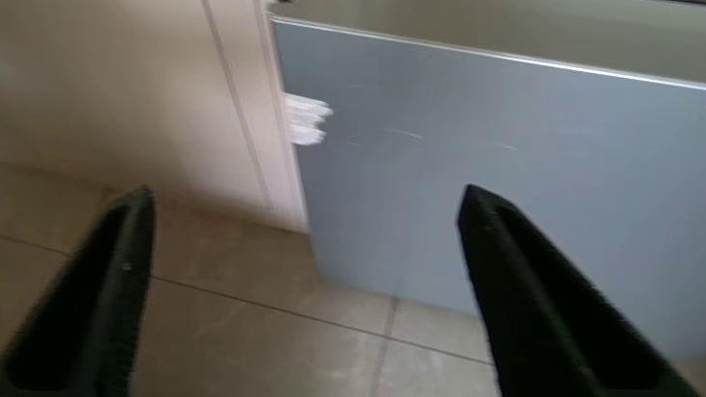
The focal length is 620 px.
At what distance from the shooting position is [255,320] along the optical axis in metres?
1.163

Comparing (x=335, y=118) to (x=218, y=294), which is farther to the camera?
(x=218, y=294)

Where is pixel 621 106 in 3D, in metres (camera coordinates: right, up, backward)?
(0.181, 0.063, -0.462)

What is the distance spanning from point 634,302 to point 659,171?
377mm

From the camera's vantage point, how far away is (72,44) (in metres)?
0.700

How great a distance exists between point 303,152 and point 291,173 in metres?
0.283

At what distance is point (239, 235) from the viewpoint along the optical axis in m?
1.212

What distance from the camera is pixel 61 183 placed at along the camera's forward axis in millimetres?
1227

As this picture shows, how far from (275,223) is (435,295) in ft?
1.067

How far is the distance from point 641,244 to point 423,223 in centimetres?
22.2

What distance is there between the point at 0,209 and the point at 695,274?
1.201 metres

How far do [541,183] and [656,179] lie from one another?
8.9 centimetres

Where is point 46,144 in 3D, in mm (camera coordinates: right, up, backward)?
(-550, 98, -1052)

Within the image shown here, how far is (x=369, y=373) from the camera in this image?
1.127 meters

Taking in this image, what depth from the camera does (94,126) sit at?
922 millimetres

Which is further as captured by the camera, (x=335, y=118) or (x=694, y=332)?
(x=694, y=332)

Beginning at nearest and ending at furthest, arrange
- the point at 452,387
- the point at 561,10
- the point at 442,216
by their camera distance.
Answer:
the point at 561,10 → the point at 442,216 → the point at 452,387

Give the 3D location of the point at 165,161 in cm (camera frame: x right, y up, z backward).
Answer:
(-30.8, 6.2, -98.8)

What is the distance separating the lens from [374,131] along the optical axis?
0.564 metres

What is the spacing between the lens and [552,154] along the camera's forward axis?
1.780 feet

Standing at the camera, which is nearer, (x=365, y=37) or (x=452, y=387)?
(x=365, y=37)

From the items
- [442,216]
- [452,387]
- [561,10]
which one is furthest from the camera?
[452,387]

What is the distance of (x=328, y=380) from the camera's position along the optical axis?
1.123 m
